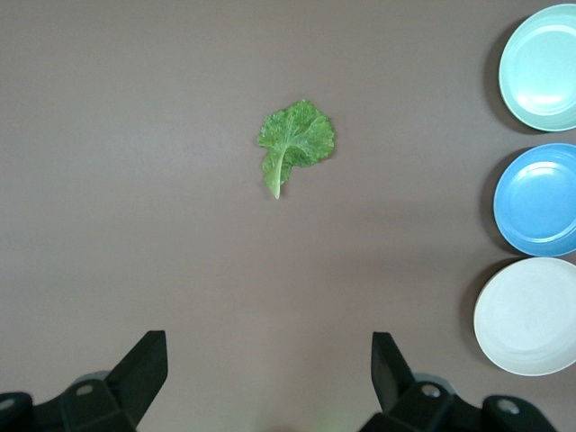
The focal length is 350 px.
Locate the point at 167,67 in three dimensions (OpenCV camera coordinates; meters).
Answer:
(-0.215, -0.268, 0.607)

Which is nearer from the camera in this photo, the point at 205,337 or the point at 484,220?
the point at 484,220

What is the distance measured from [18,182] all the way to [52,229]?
0.105 metres

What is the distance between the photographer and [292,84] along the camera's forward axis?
0.607m

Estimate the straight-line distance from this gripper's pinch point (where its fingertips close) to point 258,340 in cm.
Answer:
53.7

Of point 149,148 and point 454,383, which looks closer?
point 149,148

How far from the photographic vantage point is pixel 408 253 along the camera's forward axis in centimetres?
64.2

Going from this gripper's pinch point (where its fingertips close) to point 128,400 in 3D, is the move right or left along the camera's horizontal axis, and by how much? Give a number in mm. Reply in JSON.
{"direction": "left", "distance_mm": 44}

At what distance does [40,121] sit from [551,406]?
110.2 cm

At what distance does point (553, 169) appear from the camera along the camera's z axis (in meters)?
0.605

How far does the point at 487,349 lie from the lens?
64.1 centimetres

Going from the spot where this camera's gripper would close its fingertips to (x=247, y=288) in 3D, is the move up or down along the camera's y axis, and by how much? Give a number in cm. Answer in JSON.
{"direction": "down", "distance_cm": 6.7}

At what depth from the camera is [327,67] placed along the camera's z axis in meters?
0.602

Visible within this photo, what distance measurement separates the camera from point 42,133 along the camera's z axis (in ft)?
2.055

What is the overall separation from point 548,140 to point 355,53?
375 mm

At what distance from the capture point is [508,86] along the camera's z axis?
579 millimetres

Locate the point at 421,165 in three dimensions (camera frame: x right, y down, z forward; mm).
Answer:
(233, -98, 620)

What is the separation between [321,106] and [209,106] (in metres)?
0.198

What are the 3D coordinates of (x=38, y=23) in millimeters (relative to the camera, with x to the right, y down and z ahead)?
(-439, -341, 602)

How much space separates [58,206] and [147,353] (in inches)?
25.34

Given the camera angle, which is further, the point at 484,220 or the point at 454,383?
the point at 454,383

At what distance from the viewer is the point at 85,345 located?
2.231 ft

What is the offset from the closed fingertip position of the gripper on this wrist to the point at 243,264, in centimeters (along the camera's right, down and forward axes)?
(-7.8, 2.0, 48.7)

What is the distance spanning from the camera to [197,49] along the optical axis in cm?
60.2

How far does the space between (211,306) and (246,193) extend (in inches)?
8.91
